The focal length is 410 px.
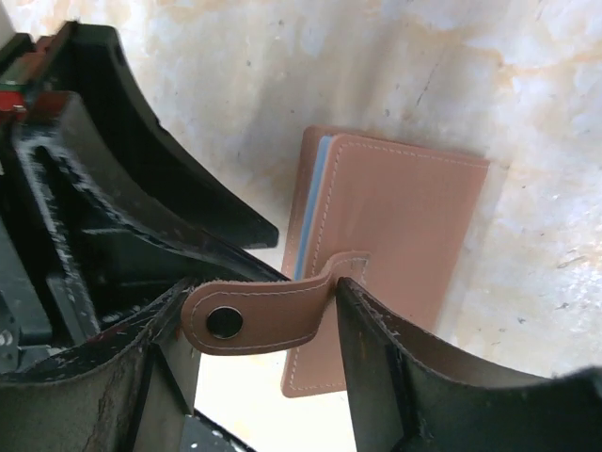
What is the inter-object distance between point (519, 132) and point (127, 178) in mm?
151

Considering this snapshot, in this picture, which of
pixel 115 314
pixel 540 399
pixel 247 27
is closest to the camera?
pixel 540 399

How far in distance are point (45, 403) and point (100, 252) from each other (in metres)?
0.10

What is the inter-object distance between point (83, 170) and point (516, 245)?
0.17m

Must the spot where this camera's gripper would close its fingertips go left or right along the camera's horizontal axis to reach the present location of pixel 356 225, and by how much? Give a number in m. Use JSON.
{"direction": "right", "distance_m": 0.031}

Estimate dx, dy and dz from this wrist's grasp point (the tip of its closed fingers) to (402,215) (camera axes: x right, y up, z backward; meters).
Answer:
(0.049, 0.025, -0.003)

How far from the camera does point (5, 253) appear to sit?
0.11 metres

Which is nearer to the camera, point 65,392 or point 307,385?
point 65,392

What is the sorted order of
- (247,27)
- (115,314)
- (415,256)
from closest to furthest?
(115,314) → (415,256) → (247,27)

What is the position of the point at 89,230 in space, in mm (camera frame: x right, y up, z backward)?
(-63, -1, -118)

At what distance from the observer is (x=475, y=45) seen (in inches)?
6.64

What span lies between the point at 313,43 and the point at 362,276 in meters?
0.12

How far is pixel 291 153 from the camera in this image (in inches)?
8.35

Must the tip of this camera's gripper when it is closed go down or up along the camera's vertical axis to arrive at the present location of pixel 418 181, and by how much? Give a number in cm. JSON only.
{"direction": "up", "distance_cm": 3.8}

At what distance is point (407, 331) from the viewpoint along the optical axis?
94 millimetres

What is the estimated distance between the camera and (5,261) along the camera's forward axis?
0.371ft

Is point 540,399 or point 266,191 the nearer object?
point 540,399

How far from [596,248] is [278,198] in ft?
0.47

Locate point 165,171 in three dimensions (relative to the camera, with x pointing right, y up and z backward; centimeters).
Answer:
(-5.6, 2.2, -16.5)

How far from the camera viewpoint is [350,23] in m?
0.19

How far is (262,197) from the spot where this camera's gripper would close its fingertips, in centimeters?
8.5

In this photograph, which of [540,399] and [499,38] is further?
[499,38]

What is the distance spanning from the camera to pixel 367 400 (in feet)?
0.33

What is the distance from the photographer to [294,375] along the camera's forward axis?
15.1cm

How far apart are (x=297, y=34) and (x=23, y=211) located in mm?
147

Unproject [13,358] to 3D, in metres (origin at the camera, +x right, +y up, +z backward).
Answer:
(-0.260, -0.119, -0.350)

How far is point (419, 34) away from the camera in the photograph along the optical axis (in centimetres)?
17.7
